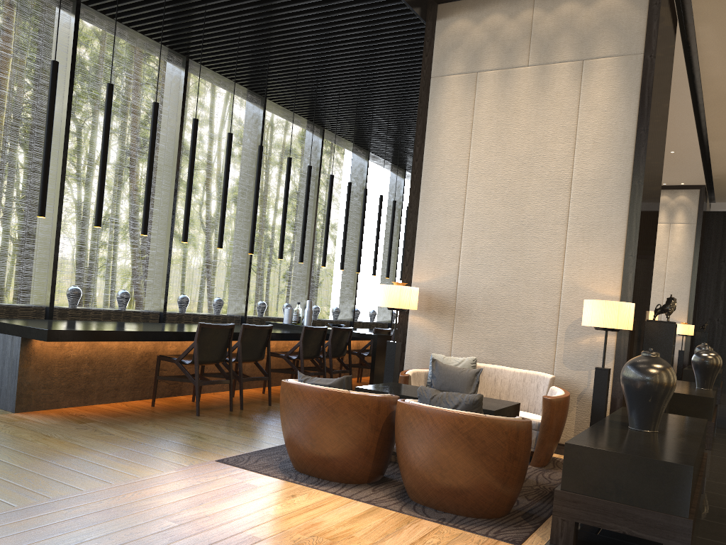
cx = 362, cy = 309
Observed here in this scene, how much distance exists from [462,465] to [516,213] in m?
2.99

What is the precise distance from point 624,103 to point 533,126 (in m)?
0.76

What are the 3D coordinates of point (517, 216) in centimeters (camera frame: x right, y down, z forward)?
(138, -84, 563)

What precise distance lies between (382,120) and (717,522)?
7.45 meters

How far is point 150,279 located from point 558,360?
4.86 m

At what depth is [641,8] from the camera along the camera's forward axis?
518cm

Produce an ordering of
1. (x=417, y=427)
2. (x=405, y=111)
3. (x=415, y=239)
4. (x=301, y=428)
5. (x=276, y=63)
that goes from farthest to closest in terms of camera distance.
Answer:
(x=405, y=111) > (x=276, y=63) > (x=415, y=239) > (x=301, y=428) > (x=417, y=427)

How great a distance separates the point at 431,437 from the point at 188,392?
390 centimetres

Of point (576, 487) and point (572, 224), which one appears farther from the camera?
point (572, 224)

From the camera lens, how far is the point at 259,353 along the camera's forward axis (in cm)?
637

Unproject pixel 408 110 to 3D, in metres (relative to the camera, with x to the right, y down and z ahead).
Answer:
(0.64, -2.85, 8.97)

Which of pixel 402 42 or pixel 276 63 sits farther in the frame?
pixel 276 63

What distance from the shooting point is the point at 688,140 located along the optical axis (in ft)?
32.7

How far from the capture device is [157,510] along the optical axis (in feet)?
10.3

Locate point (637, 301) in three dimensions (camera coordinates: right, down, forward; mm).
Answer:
(2356, -73, 5382)

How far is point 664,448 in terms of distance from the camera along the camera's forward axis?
10.6 ft

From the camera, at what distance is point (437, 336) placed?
598 cm

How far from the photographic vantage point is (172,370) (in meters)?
6.37

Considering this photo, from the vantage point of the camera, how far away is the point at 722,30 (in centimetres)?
673

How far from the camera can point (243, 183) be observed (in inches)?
349

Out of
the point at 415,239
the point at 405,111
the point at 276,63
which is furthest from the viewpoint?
the point at 405,111

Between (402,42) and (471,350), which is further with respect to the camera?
(402,42)

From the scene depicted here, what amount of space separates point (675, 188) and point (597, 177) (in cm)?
909
